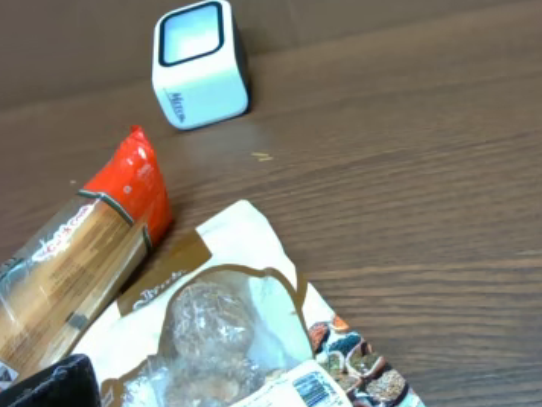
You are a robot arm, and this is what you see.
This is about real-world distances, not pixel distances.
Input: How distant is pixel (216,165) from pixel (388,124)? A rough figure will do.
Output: 0.16 metres
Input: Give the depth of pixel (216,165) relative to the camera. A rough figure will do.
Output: 0.47 metres
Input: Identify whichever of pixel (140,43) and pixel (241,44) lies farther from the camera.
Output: pixel (140,43)
